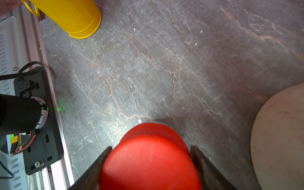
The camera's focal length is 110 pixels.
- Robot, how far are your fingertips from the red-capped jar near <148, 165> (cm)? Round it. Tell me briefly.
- Estimated at 3 cm.
